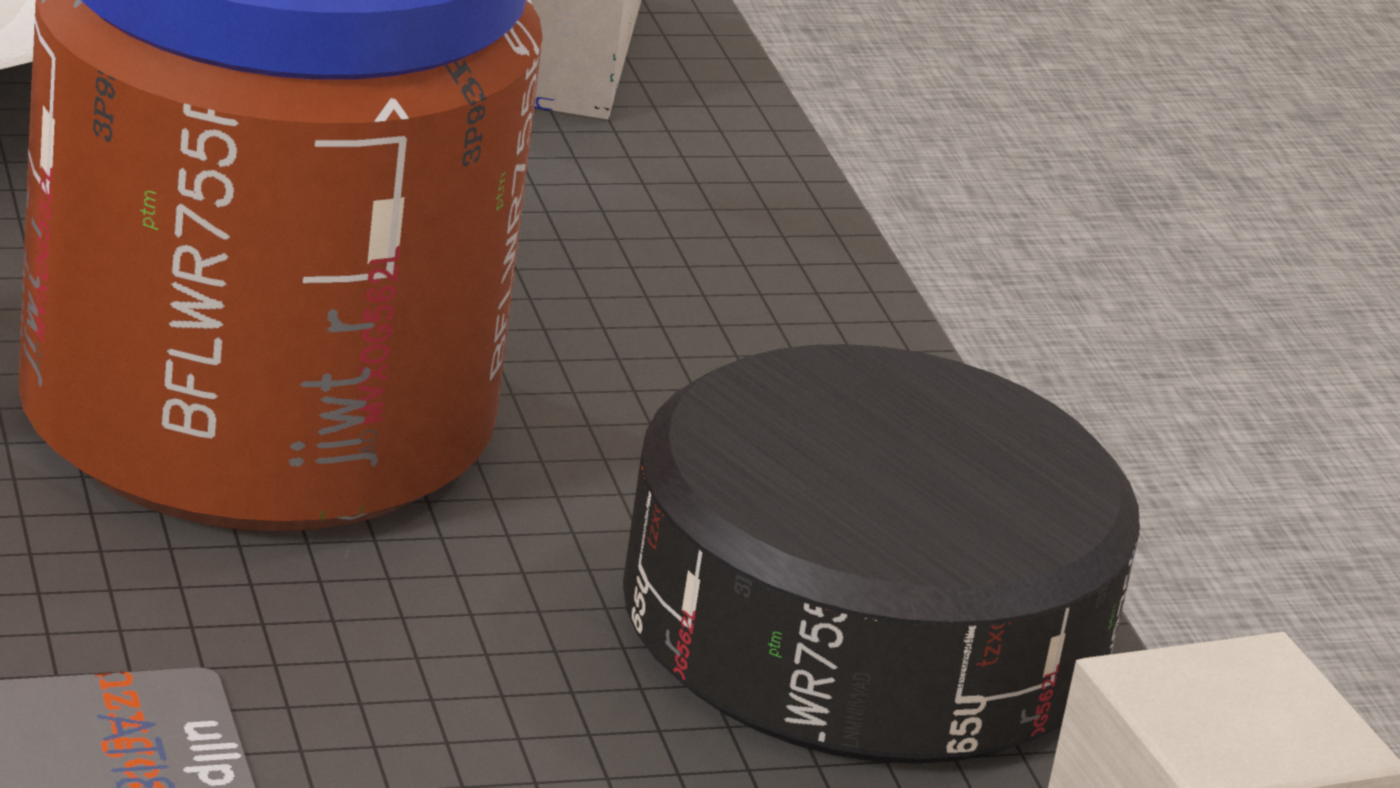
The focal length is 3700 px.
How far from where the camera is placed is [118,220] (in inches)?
24.16

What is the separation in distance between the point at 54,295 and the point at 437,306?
6.6 centimetres

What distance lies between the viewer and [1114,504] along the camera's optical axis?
620 millimetres

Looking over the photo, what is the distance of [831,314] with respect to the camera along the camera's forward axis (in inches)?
29.07

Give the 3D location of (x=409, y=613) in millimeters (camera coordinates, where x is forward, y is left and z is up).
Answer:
(628, 49, -37)

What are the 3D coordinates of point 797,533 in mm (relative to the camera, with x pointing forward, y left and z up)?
(599, -16, -23)

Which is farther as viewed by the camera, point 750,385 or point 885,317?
point 885,317

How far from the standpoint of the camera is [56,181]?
62.3 centimetres

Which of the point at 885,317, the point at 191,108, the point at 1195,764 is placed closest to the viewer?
the point at 1195,764

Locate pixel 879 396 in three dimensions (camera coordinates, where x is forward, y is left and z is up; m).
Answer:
(0.641, -0.031, 0.000)

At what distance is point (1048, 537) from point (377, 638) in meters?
0.113

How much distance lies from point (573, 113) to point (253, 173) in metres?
0.204

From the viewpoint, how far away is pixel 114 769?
57.8 centimetres

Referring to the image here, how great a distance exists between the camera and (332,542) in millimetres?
643

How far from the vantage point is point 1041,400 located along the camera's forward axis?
64.8cm

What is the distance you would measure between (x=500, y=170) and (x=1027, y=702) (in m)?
0.126

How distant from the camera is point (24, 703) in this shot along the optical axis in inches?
23.22

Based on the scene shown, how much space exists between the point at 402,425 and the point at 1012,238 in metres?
2.013

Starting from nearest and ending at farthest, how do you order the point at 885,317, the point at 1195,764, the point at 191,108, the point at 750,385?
the point at 1195,764 < the point at 191,108 < the point at 750,385 < the point at 885,317

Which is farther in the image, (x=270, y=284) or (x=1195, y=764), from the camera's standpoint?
(x=270, y=284)

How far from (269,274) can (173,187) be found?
0.84 inches

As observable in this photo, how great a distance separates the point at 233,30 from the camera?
0.593 meters
